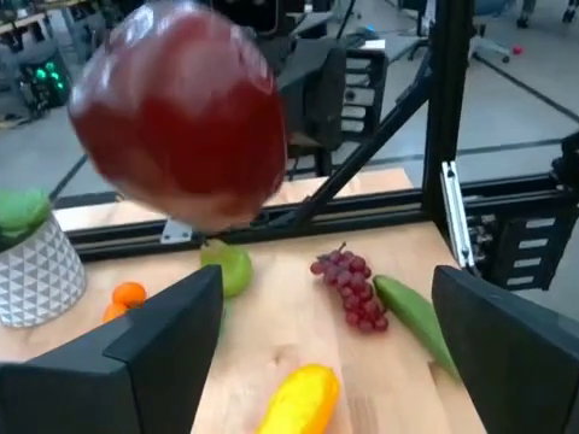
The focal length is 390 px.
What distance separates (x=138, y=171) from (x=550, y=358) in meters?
0.126

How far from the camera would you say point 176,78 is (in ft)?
0.409

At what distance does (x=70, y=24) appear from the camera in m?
4.977

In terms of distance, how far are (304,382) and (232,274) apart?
0.189 meters

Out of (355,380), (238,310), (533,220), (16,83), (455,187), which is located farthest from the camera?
(16,83)

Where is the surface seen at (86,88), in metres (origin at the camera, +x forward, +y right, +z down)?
(0.137, -0.071, -0.045)

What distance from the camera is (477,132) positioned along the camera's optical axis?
9.099 ft

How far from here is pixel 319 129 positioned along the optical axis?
22.7cm

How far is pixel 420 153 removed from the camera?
2.567 meters

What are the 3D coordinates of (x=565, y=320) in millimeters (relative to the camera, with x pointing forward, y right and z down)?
(72, 52, 19)

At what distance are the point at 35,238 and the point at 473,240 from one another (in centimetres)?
66.4

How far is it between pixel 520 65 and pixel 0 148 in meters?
4.923

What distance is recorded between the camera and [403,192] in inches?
26.44

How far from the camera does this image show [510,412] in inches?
2.95

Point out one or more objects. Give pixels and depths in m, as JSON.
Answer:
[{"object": "held apple", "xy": [180, 115], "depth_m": 0.126}]

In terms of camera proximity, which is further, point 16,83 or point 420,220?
point 16,83

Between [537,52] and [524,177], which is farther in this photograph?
[537,52]

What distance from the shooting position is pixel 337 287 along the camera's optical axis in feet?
1.639
